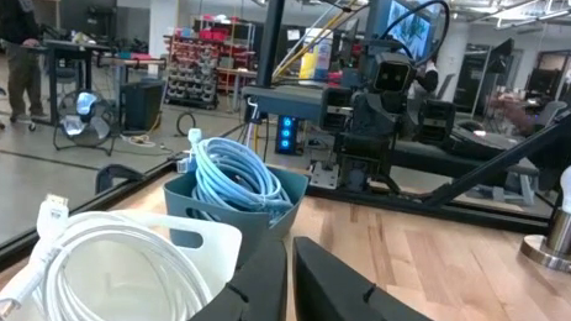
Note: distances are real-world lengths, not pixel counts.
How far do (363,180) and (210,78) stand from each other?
3.807m

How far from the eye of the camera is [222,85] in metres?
4.342

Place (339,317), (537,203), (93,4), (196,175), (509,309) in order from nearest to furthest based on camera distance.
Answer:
(339,317) < (509,309) < (196,175) < (537,203) < (93,4)

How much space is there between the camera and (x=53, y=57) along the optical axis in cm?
315.9

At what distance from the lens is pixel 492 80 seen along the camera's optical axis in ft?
11.346

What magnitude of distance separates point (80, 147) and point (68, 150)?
0.377 ft

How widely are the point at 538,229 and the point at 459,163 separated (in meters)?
0.173

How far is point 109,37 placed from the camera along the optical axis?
3.794 meters

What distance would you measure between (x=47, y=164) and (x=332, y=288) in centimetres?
324.5

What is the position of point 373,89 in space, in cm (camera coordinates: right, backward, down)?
(11.3, -53.7, -9.2)

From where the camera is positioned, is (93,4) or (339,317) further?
(93,4)

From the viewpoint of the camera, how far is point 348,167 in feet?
1.943

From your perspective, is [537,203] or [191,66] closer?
[537,203]

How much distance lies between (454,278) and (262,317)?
0.422 metres

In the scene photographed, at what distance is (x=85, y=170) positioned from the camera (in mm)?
2786

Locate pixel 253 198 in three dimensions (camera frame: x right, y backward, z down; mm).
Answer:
(-36, -435, 41)

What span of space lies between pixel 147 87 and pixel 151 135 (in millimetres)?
474

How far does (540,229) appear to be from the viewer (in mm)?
567

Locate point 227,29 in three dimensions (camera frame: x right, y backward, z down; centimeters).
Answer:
(-59.5, -407.7, -132.5)

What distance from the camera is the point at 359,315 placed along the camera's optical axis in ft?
0.209

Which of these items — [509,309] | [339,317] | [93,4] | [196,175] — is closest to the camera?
[339,317]

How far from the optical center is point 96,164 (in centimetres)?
293.4

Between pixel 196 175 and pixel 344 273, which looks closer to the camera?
pixel 344 273
